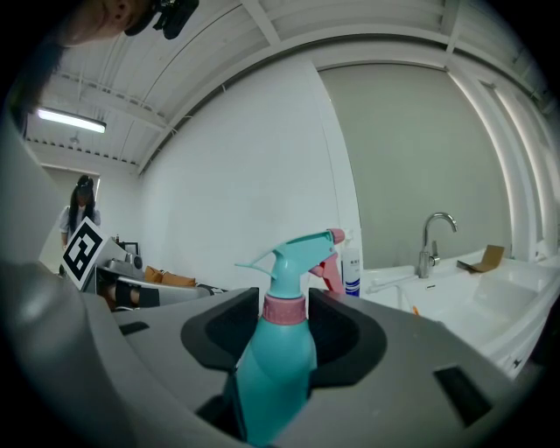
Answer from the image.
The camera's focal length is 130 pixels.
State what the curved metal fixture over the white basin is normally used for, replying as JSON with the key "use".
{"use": "dispensing water into the sink"}
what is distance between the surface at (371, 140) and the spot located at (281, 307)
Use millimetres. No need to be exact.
1011
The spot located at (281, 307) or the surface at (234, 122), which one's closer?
spot located at (281, 307)
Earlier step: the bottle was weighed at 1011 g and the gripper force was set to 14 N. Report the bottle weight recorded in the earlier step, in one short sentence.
The bottle was weighed at 1011 g.
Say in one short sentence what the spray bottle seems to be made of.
The spray bottle seems to be made of plastic.
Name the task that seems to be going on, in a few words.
Gripping a teal spray bottle
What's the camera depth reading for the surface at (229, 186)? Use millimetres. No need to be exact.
893
